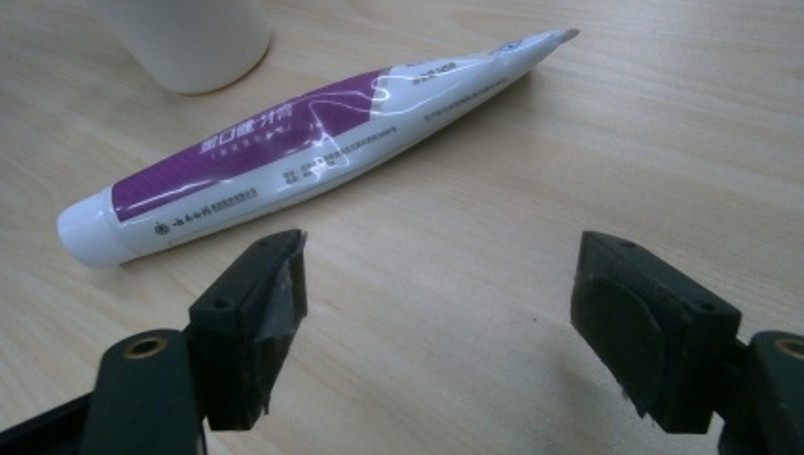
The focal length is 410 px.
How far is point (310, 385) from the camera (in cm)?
12.8
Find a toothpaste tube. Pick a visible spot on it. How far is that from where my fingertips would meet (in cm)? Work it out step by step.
Where the fingertips would meet: pixel (433, 251), depth ≈ 11.2 cm
Toothpaste tube: pixel (313, 141), depth ≈ 15.5 cm
Ahead = object depth - fingertip depth = 15.5 - 11.2 = 4.3 cm
Right of the fingertips ≈ -4.2 cm
Down from the fingertips ≈ -3.9 cm
Total distance = √(ahead² + right² + down²) = √(4.3² + (-4.2)² + (-3.9)²) = 7.2 cm
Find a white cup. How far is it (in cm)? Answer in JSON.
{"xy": [196, 40], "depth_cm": 19.5}
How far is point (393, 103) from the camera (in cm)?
14.9
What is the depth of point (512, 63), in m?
0.145
